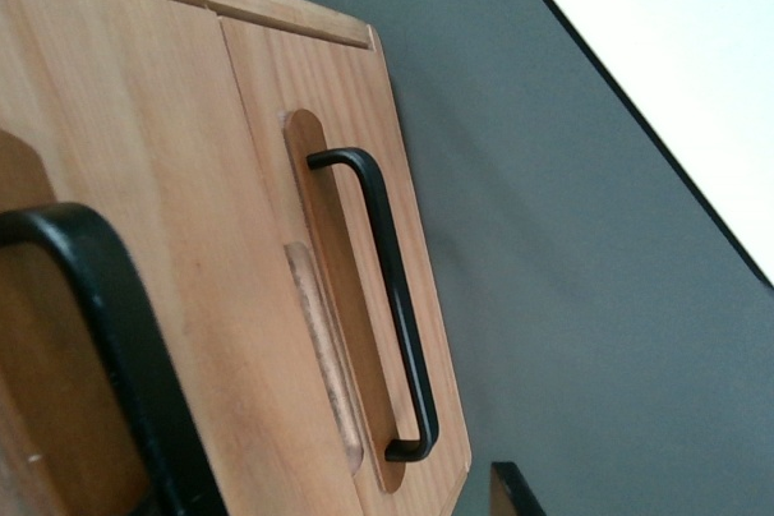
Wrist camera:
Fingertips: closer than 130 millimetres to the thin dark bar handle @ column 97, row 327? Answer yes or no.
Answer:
yes
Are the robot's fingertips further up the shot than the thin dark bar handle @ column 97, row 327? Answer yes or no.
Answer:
no
